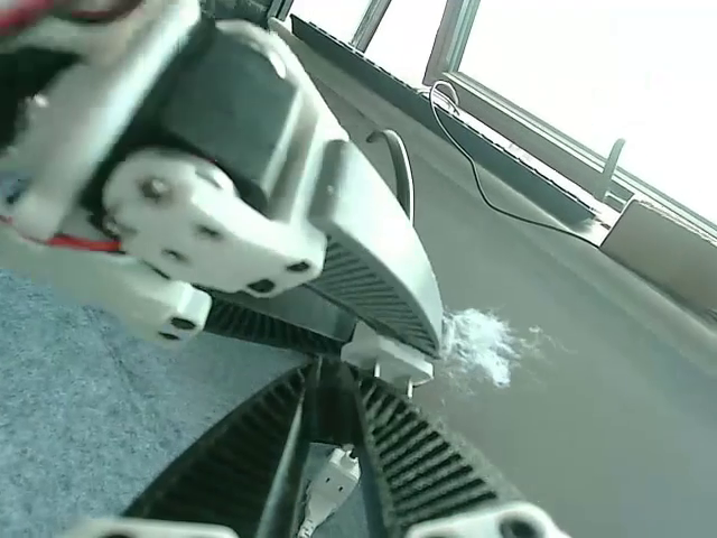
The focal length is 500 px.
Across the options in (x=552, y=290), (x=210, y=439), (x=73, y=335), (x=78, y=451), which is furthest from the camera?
(x=552, y=290)

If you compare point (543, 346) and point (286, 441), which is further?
point (543, 346)

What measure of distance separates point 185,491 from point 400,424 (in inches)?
1.57

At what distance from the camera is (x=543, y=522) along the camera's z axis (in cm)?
7.1

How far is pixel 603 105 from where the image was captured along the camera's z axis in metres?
0.726

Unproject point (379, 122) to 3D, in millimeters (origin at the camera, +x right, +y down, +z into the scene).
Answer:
(9, -183, 632)

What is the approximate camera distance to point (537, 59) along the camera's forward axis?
2.580ft

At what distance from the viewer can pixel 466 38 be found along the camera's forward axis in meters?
0.878

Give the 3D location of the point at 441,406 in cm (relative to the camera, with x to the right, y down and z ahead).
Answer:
(7.9, 15.5, 57.1)

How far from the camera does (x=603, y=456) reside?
1.572 ft

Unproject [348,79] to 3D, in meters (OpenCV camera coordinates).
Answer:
(-0.030, -0.248, 0.660)

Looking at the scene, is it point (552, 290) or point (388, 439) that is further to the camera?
point (552, 290)

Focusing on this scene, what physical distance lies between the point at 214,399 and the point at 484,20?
730 millimetres

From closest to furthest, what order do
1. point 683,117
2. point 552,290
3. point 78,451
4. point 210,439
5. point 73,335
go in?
1. point 210,439
2. point 78,451
3. point 73,335
4. point 552,290
5. point 683,117

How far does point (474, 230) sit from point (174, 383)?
32.7 cm

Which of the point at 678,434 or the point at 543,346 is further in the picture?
the point at 543,346

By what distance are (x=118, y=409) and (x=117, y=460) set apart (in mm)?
46

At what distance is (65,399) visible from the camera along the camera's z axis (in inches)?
14.68

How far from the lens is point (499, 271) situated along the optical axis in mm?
521

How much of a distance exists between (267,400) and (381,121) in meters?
0.565

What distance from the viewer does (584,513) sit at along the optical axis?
49.0cm

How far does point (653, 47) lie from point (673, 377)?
1.541 ft

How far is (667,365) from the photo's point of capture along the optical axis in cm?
43.8
